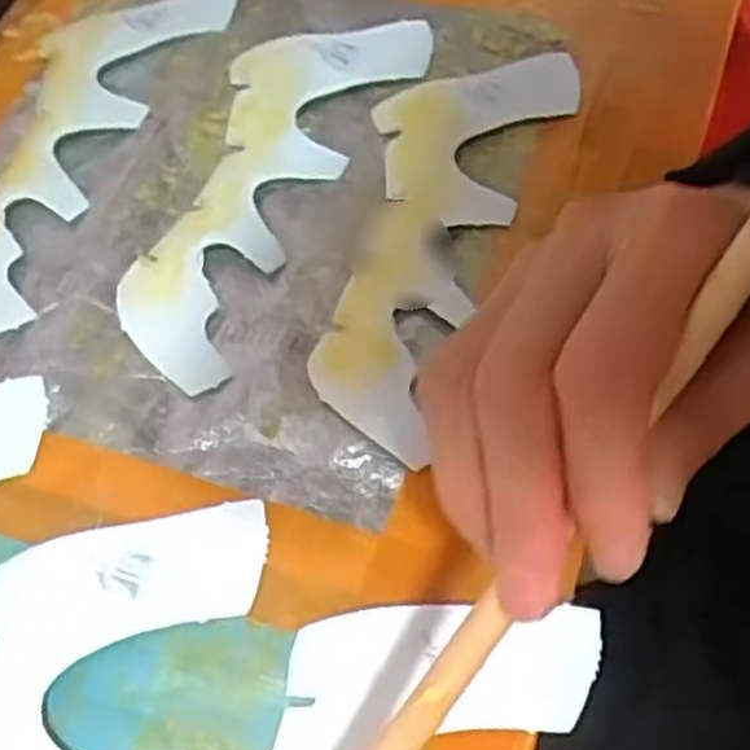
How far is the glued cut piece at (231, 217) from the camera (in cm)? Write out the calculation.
Edge pixels: (421, 19), (180, 390)
Physical span: about 19.2 cm
Span in pixels = sqrt((421 - 180)^2 + (390 - 19)^2) = 442 px
Focal length: about 920 px
Depth = focal length * physical span / span in pixels = 920 * 19.2 / 442 = 40.0 cm
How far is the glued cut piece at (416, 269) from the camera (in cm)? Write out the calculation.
Edge pixels: (561, 53), (390, 456)
Physical span: about 18.1 cm
Span in pixels = sqrt((561 - 390)^2 + (456 - 53)^2) = 438 px
Depth = focal length * physical span / span in pixels = 920 * 18.1 / 438 = 38.0 cm
